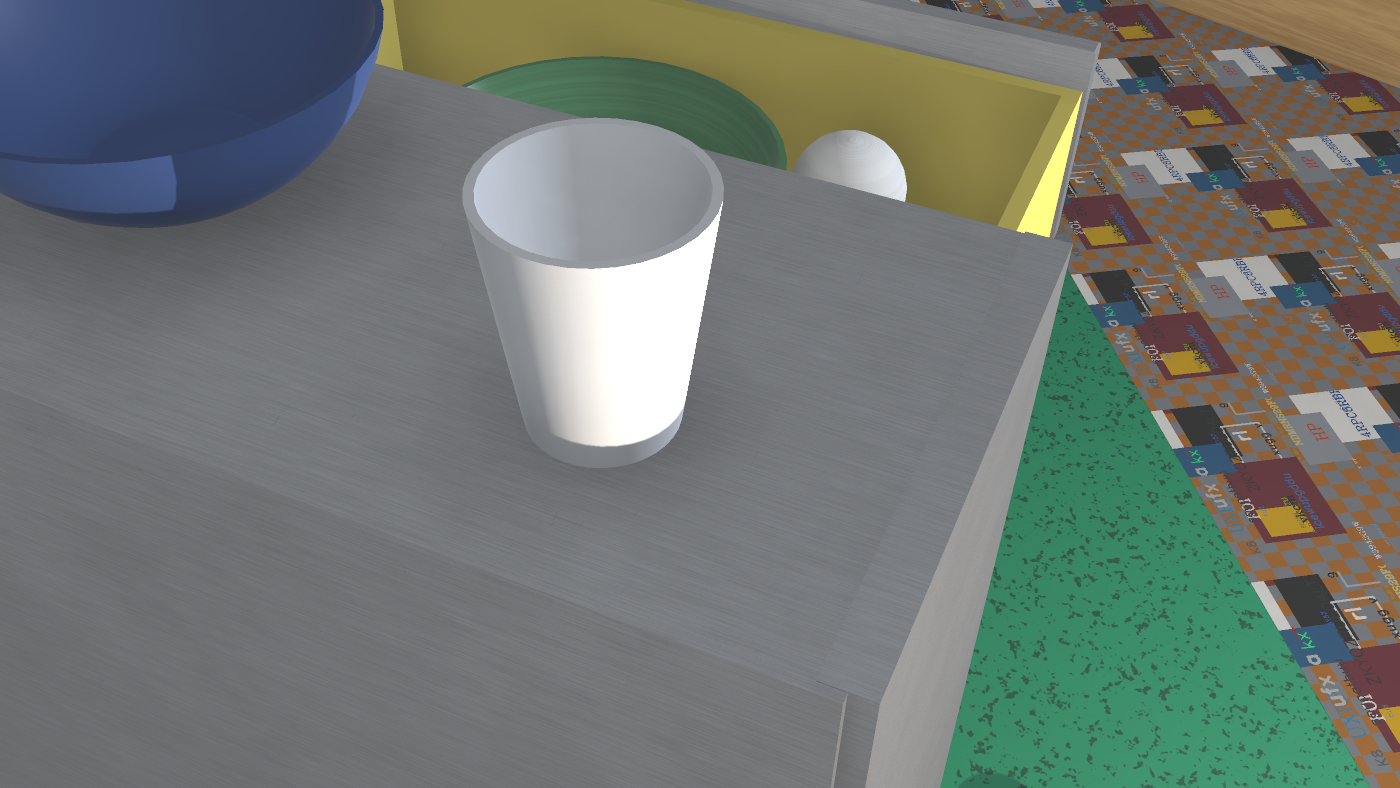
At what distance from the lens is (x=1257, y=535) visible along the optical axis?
224.4 centimetres

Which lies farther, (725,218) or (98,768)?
(98,768)

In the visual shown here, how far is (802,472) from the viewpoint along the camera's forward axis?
41.4 cm

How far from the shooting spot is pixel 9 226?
495 millimetres

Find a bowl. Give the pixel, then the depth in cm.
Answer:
[172, 101], 54.7 cm

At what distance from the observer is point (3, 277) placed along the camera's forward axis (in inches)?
18.69

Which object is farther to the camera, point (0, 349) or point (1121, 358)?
point (1121, 358)

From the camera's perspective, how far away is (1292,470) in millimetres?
2351

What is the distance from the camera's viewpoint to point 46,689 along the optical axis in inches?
22.86

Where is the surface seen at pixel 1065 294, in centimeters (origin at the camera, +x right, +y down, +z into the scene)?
(34.1, -9.3, 131.5)

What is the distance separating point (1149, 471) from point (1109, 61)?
2410mm

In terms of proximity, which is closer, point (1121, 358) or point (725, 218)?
point (725, 218)

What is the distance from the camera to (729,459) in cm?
41.8

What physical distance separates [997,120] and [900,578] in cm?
34.5

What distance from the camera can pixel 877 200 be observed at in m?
0.515

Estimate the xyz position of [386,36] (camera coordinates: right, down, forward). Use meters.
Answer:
(-0.173, -0.197, 0.778)

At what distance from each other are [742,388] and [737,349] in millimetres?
18

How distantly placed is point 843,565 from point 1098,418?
0.859 meters
